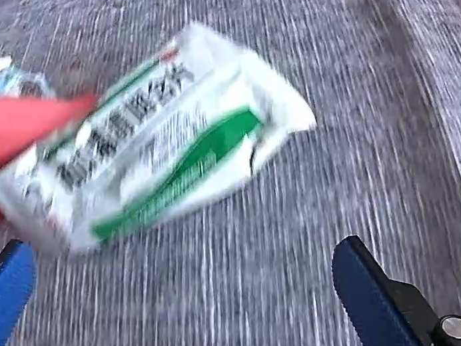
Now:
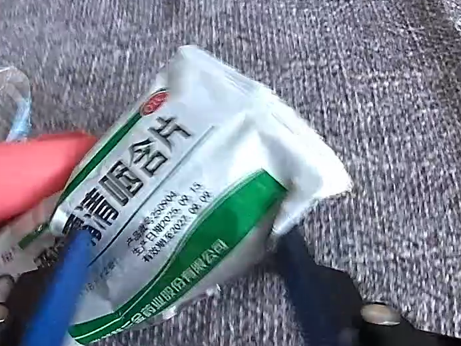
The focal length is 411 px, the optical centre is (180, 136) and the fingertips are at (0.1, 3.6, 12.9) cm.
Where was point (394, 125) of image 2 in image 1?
[321, 34]
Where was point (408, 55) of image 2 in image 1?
out of view
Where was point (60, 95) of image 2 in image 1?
[72, 45]
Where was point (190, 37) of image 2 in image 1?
out of view
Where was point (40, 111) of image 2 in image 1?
[58, 58]
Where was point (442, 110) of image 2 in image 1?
[362, 22]
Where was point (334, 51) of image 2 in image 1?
out of view
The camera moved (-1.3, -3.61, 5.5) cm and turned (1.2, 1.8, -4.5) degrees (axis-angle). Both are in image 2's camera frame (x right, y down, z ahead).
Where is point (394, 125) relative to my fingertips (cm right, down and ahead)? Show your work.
Same point in image 1: (321, 34)
Lens distortion: too large to triangulate
Depth ≈ 14.0 cm
Right of the camera ≈ 8.1 cm
Down from the camera ≈ -0.4 cm
From the fingertips = (right, down, depth) − fingertips = (8.1, -0.4, 14.0) − (0.1, 3.6, 12.9) = (8.0, -4.0, 1.1) cm
Between the fingers? no
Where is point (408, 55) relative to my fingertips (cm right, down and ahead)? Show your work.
Same point in image 1: out of view, so can't triangulate
Depth ≈ 15.5 cm
Right of the camera ≈ 9.8 cm
Down from the camera ≈ -3.5 cm
From the fingertips = (right, down, depth) − fingertips = (9.8, -3.5, 15.5) − (0.1, 3.6, 12.9) = (9.7, -7.1, 2.6) cm
Between the fingers? no
